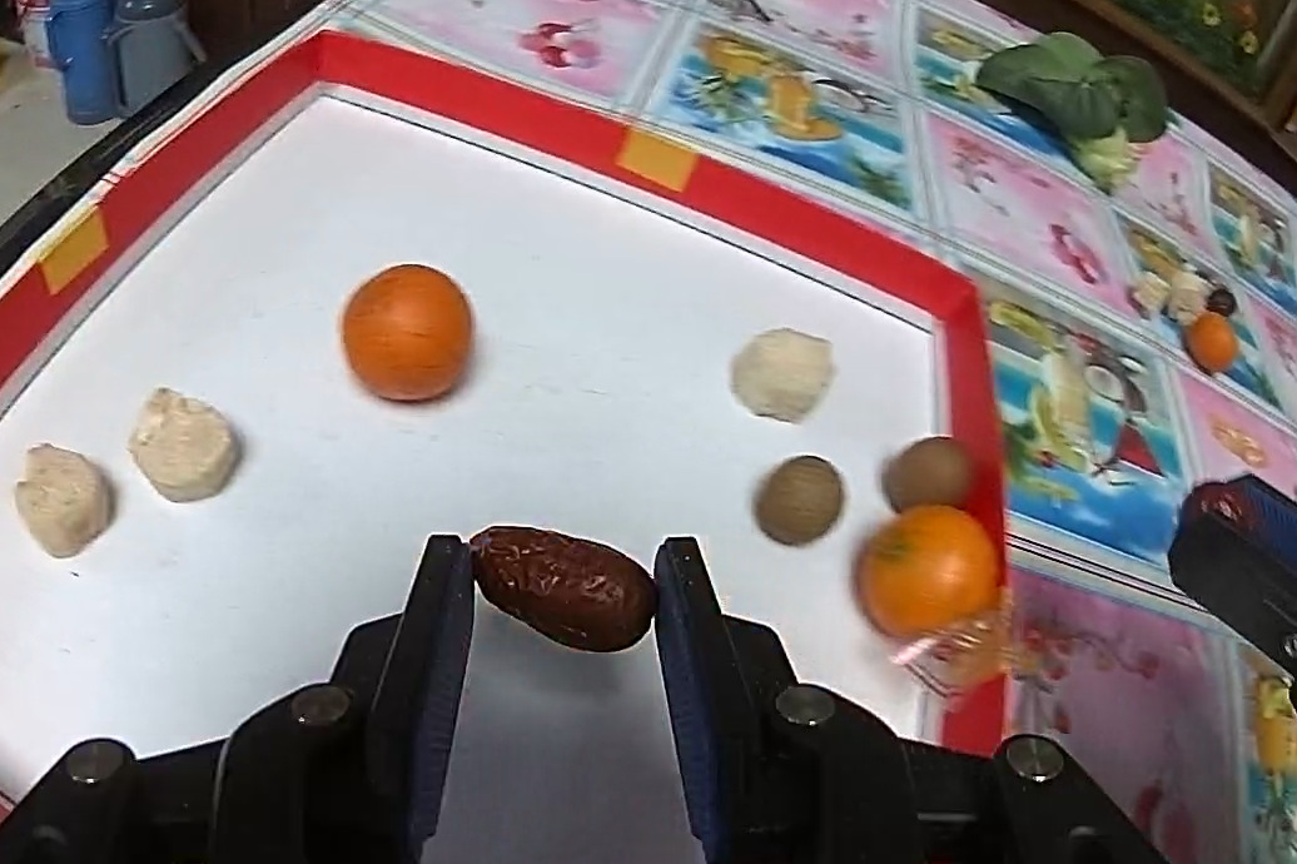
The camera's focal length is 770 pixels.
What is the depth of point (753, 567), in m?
0.176
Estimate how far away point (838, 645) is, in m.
0.167
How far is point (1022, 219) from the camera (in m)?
0.331
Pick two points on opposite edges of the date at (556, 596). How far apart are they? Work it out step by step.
Physical size ~ 1.6 cm
Endpoints: (546, 637), (572, 538)
Apparent size = sqrt((572 - 546)**2 + (637 - 538)**2) = 102 px
